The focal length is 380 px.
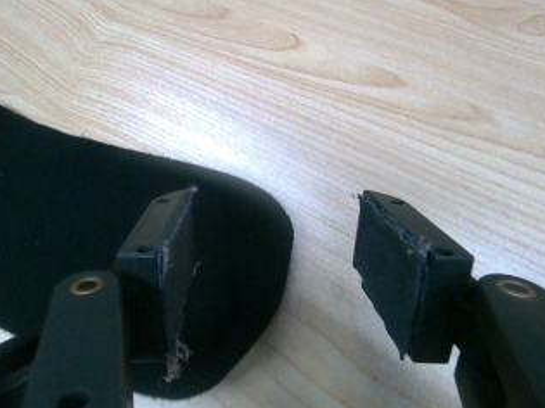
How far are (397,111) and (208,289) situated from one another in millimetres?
107

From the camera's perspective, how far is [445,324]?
0.078 metres

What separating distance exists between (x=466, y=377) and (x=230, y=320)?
74 mm

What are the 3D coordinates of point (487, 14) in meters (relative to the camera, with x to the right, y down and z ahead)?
(0.100, -0.089, 0.184)

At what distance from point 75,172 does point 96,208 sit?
2.1 centimetres

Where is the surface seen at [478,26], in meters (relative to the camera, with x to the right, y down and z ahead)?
(0.094, -0.082, 0.182)

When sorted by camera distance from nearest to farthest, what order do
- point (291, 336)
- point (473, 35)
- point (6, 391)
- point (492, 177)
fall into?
point (6, 391) < point (291, 336) < point (492, 177) < point (473, 35)

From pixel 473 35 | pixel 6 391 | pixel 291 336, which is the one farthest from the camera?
pixel 473 35

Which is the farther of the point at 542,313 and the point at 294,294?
the point at 294,294

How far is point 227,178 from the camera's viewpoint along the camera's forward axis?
0.149 metres

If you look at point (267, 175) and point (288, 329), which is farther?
point (267, 175)

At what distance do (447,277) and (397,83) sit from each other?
4.61 inches

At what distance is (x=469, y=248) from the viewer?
0.139m

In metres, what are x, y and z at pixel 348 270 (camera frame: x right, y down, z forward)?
(0.027, 0.024, 0.136)

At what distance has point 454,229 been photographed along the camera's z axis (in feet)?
0.466

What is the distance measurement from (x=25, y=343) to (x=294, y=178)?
4.25 inches

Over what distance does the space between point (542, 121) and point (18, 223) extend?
0.214 meters

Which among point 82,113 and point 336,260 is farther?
point 82,113

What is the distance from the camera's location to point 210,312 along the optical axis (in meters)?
0.123

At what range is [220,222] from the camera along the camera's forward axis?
130 mm

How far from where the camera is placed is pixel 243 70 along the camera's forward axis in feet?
0.569

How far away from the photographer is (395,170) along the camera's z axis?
0.498 feet

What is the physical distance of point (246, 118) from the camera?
6.39 inches
